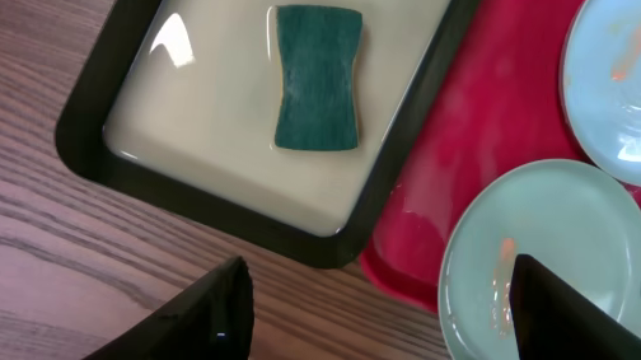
Need the green sponge's length. Answer: About 8.7 cm, I think.
